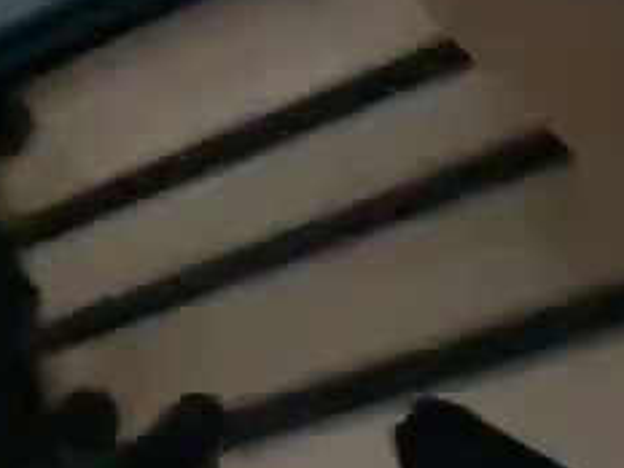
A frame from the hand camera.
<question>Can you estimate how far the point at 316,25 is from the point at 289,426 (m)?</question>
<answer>0.164 metres</answer>
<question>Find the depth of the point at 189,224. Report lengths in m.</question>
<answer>0.363 metres</answer>
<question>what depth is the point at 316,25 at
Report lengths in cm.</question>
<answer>36.6 centimetres</answer>
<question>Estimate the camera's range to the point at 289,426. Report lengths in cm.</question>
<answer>33.8 centimetres</answer>
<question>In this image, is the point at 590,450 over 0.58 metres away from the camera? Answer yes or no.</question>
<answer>No</answer>
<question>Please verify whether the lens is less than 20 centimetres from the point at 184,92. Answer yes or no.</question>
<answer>No</answer>
